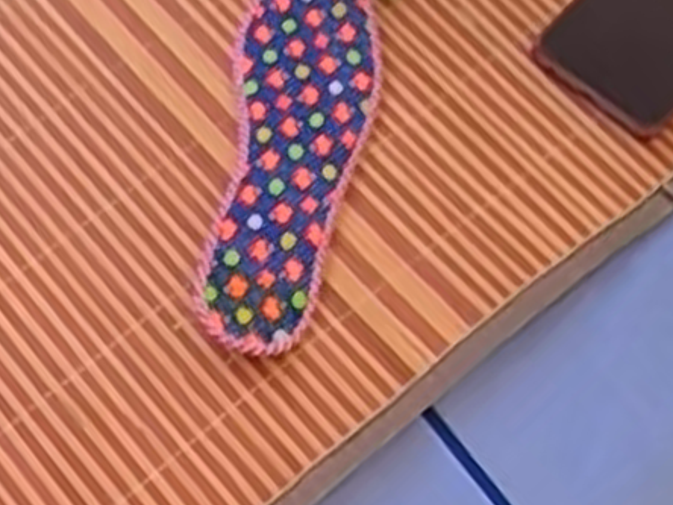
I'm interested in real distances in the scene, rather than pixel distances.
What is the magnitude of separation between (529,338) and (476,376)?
3.2 centimetres

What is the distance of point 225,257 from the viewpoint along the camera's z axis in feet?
1.745

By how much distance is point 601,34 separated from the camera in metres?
0.605

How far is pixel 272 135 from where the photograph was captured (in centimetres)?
56.5

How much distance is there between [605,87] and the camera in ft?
1.961

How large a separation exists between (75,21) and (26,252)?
125 mm

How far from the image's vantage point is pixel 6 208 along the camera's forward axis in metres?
0.539

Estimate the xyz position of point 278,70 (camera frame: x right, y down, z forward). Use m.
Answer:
(-0.029, -0.090, 0.584)

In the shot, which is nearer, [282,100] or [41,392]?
[41,392]

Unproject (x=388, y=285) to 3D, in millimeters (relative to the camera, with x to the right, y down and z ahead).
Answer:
(24, 15, 544)

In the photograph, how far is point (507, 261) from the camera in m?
0.559

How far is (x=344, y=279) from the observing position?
0.542 m

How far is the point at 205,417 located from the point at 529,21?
26.7 centimetres

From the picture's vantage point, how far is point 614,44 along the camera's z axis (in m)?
0.604

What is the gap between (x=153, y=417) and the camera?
50.8 cm

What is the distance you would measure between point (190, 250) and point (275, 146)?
0.068m

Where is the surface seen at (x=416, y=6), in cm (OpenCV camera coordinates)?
(4.0, -12.6, 60.7)

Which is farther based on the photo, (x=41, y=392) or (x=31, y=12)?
(x=31, y=12)

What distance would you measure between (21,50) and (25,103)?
0.031m

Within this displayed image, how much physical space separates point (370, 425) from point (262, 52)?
0.197m

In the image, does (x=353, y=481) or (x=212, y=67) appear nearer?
(x=353, y=481)
